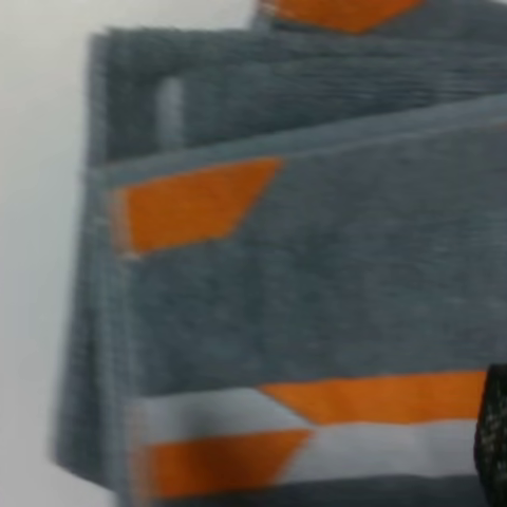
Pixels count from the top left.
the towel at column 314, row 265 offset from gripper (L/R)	1.2 inches to the right
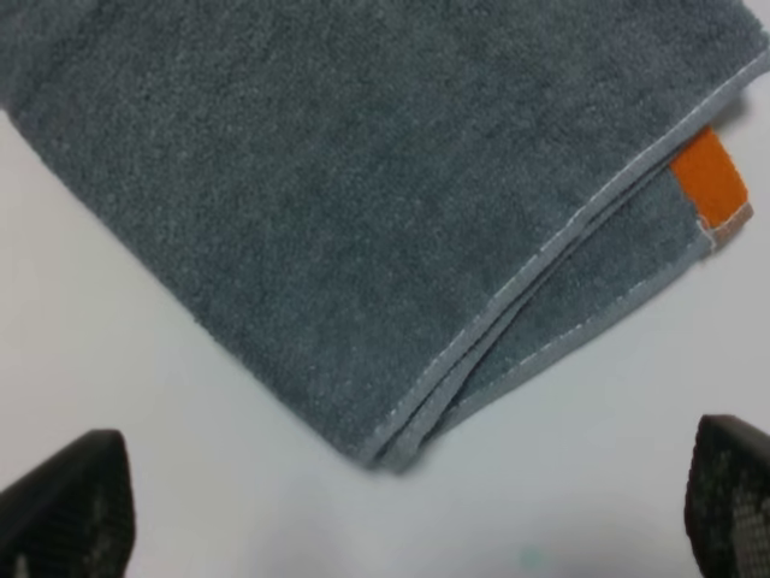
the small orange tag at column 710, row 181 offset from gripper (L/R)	4.0 inches to the right
